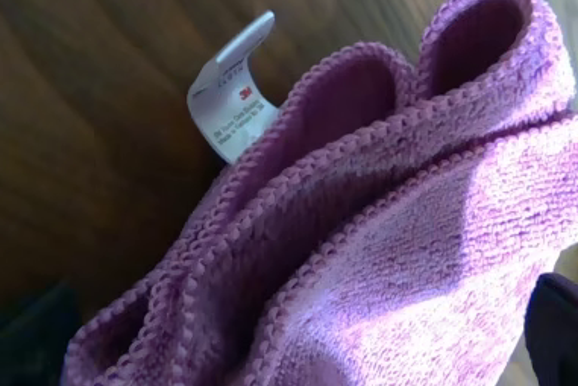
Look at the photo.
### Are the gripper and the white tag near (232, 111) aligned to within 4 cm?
yes

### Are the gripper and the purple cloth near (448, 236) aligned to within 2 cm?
no

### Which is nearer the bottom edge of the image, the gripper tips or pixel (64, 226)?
the gripper tips

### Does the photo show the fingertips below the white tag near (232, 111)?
yes

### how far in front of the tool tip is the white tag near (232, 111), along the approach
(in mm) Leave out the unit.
43

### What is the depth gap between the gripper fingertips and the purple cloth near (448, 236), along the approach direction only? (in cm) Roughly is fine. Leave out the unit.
2

